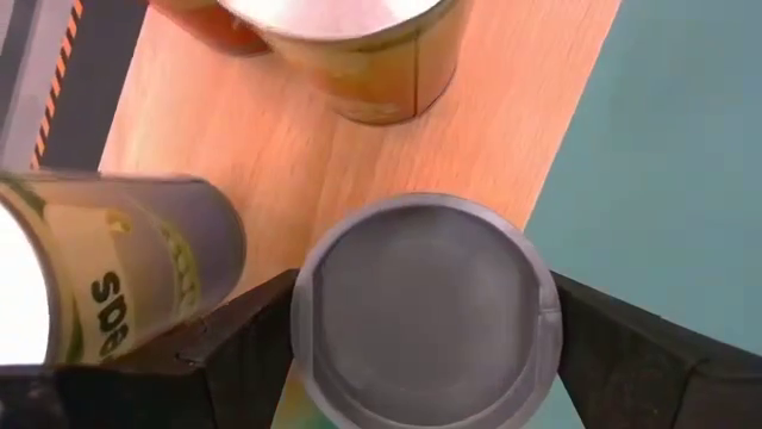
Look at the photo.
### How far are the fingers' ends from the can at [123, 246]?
Around 83 millimetres to the can at [123, 246].

